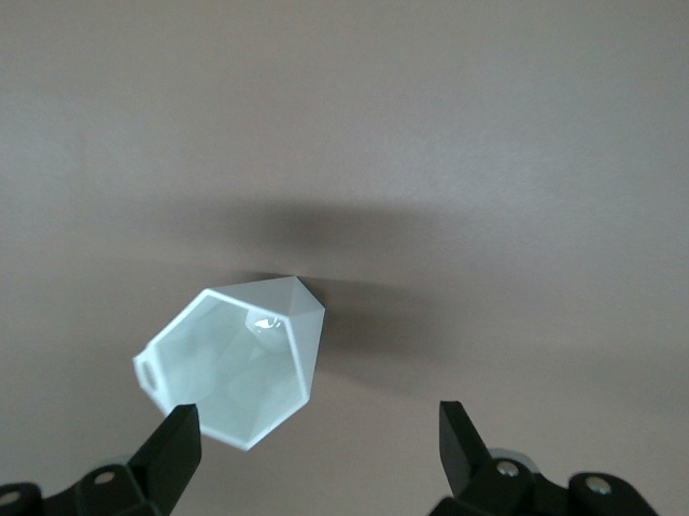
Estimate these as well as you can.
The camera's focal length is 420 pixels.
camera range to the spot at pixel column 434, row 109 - 274 millimeters
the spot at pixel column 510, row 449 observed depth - 296 millimeters
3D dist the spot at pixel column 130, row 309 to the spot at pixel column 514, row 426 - 301 millimeters
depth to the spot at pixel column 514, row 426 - 294 millimeters
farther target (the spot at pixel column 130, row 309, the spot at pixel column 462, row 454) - the spot at pixel column 130, row 309
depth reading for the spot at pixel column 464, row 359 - 293 millimeters
